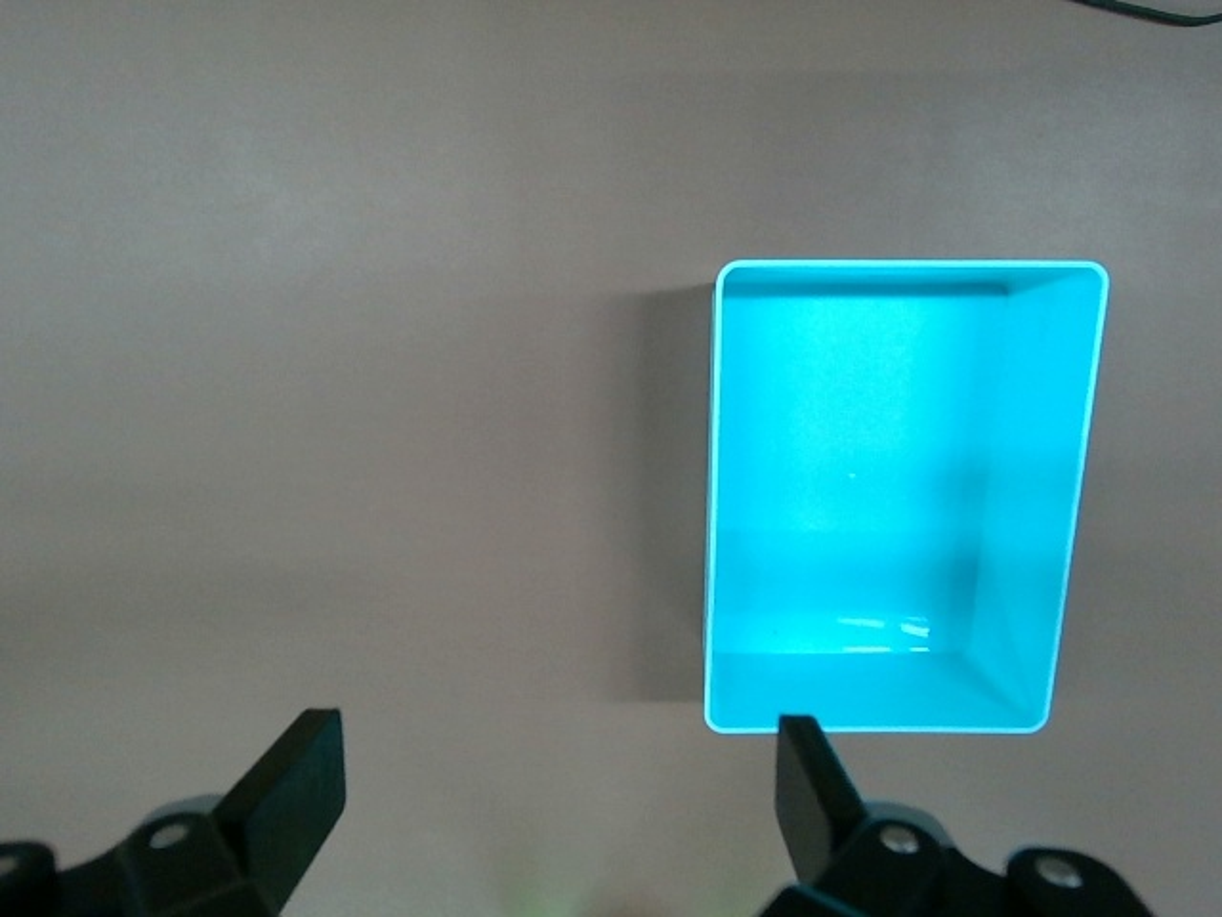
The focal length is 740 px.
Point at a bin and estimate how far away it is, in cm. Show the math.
Pixel: (1070, 497)
Opposite edges: (709, 492), (1080, 501)
Size in the image = √((1080 - 709)² + (501 - 492)²) = 371 px
Physical size ≈ 25.2 cm
Distance = focal length × physical size / size in the image = 740 × 25.2 / 371 = 50.3 cm
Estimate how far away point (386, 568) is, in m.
0.596
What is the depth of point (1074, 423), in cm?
48.0
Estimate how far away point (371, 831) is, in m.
0.644
